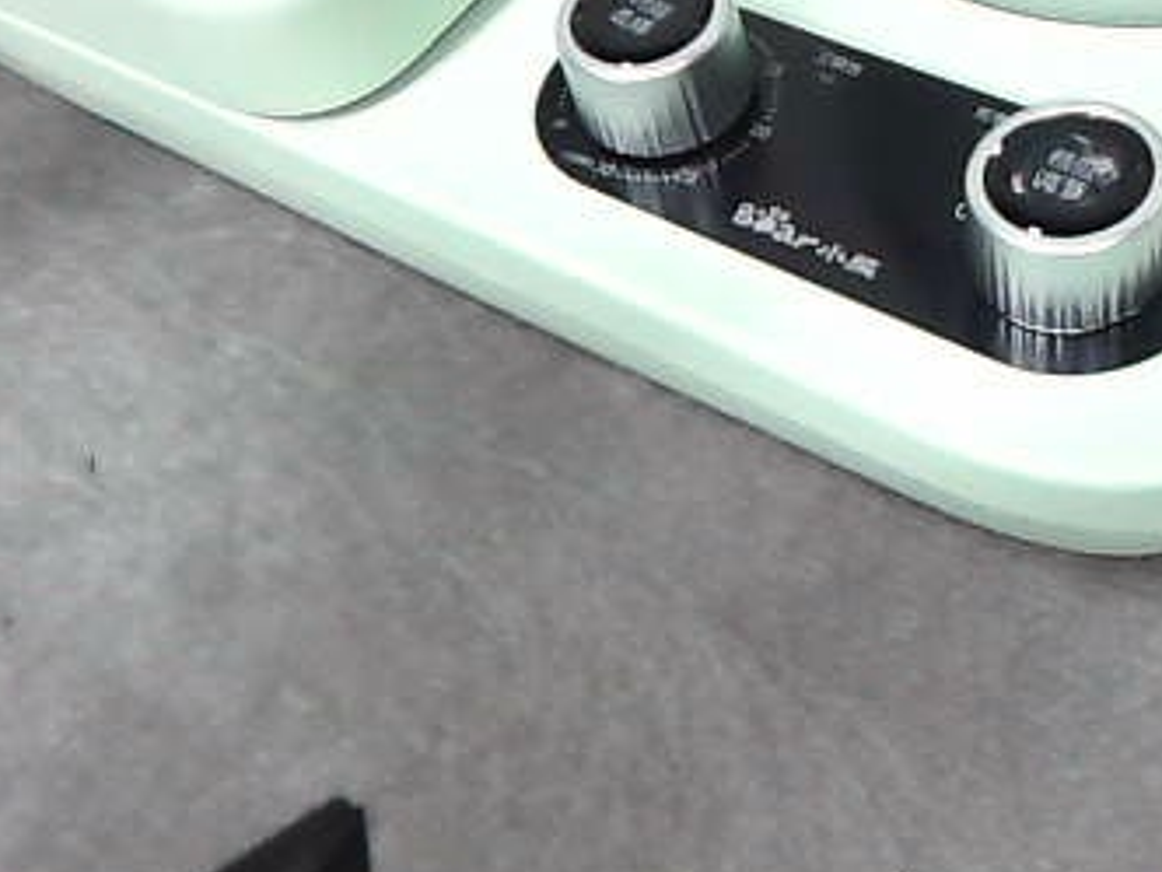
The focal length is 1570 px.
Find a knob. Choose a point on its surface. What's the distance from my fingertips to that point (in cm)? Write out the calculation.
Where the fingertips would meet: at (789, 846), depth ~ 12.3 cm
Knob: at (1072, 183), depth ~ 24.9 cm
Ahead = object depth - fingertip depth = 24.9 - 12.3 = 12.6 cm
Right of the fingertips ~ 4.6 cm
Down from the fingertips ~ -7.4 cm
Total distance = sqrt(ahead**2 + right**2 + down**2) = sqrt(12.6**2 + 4.6**2 + (-7.4)**2) = 15.3 cm
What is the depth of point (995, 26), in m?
0.298
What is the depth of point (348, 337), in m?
0.356
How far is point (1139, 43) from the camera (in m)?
0.289
